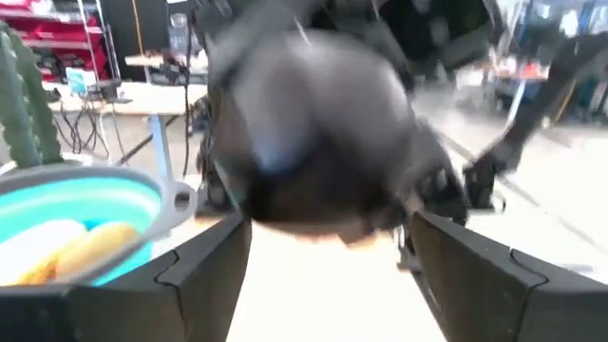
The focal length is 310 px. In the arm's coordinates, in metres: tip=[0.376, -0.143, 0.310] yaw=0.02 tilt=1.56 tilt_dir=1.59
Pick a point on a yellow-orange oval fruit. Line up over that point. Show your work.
Yellow-orange oval fruit: pixel (110, 236)
Where the gripper would land: below the picture
Offset right in the picture ≈ -0.175 m
Offset up in the picture ≈ 0.134 m
Picture right, in the arm's axes = (cos(yaw), sin(yaw)) = (cos(0.02), sin(0.02)) = (1.000, 0.020)
Picture up, in the arm's axes = (-sin(yaw), cos(yaw)) = (-0.020, 1.000)
Move = offset right × picture right + offset up × picture up = -0.175 × (1.000, 0.020) + 0.134 × (-0.020, 1.000) = (-0.178, 0.131) m
Target = tip + move = (0.376, -0.143) + (-0.178, 0.131) = (0.198, -0.012) m
Length of the move = √((-0.178)² + 0.131²) = 0.221 m
Lined up to begin with (within 0.02 m)? 0.221 ≥ 0.02, so no
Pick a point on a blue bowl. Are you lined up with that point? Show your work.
Blue bowl: pixel (93, 199)
Where the gripper would land: below the picture
Offset right in the picture ≈ -0.227 m
Offset up in the picture ≈ 0.191 m
Picture right, in the arm's axes = (cos(yaw), sin(yaw)) = (cos(0.02), sin(0.02)) = (1.000, 0.020)
Picture up, in the arm's axes = (-sin(yaw), cos(yaw)) = (-0.020, 1.000)
Move = offset right × picture right + offset up × picture up = -0.227 × (1.000, 0.020) + 0.191 × (-0.020, 1.000) = (-0.231, 0.186) m
Target = tip + move = (0.376, -0.143) + (-0.231, 0.186) = (0.145, 0.043) m
Length of the move = √((-0.231)² + 0.186²) = 0.297 m
Lined up (within 0.02 m)? 0.297 ≥ 0.02, so no
